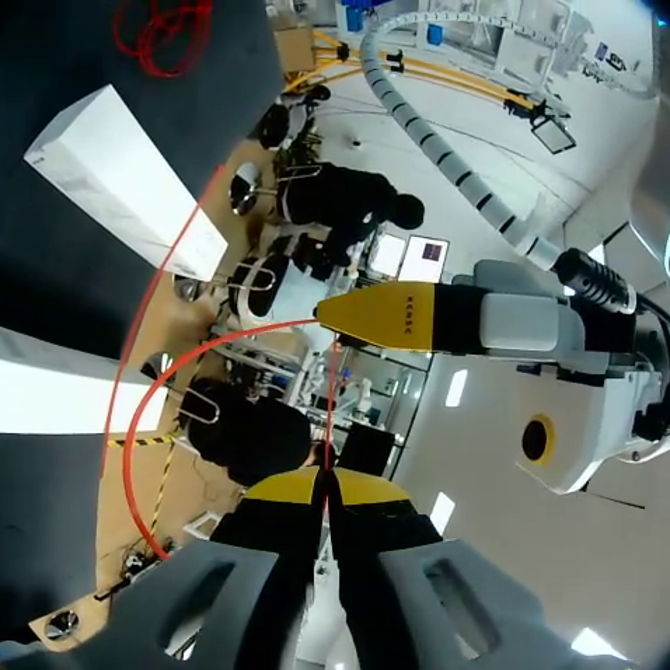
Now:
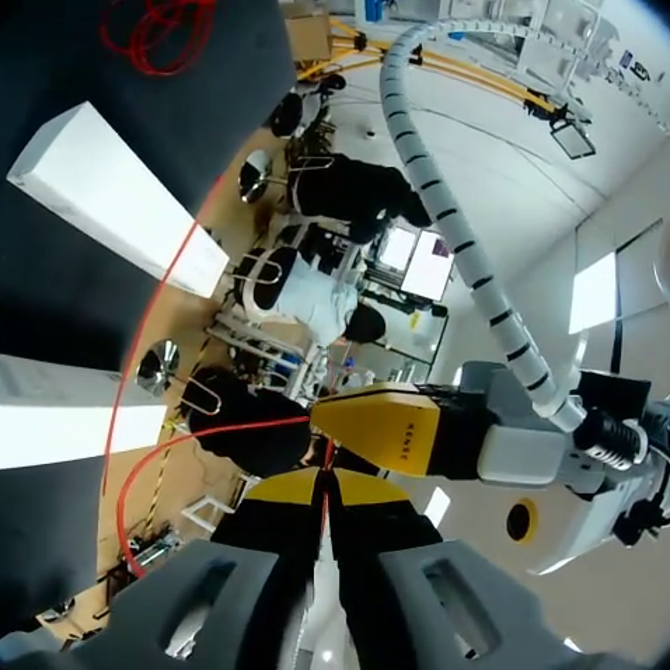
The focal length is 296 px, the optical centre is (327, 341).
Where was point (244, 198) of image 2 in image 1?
[235, 210]
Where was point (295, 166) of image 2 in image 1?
[283, 176]
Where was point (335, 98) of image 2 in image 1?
[320, 110]
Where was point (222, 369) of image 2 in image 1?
[219, 382]
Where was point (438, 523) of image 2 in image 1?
[441, 528]
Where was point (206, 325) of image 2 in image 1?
[202, 338]
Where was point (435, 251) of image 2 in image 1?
[425, 256]
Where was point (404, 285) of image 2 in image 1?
hidden
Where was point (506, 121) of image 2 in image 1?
[488, 123]
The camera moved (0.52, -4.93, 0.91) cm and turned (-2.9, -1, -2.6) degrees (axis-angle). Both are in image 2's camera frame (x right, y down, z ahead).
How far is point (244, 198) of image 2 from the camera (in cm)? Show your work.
Match in image 1: (235, 210)
Lens distortion: too large to triangulate
Depth by eye ≈ 170.0 cm
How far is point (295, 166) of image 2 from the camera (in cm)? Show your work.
Match in image 1: (283, 176)
Lens distortion: too large to triangulate
Depth by eye ≈ 146.2 cm
